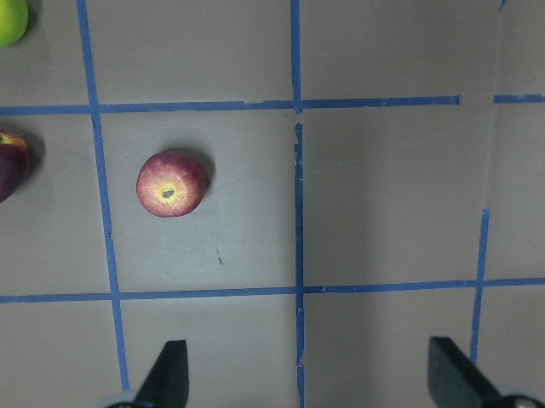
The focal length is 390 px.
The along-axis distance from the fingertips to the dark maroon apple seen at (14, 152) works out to 27.8 cm.
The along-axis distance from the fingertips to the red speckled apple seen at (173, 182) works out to 26.6 cm.
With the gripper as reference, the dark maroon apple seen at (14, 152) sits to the left.
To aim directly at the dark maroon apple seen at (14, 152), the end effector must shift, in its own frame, up.
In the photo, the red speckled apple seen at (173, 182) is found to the left of the gripper.
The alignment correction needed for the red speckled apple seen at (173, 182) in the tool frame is 12.2 cm left and 5.2 cm up.
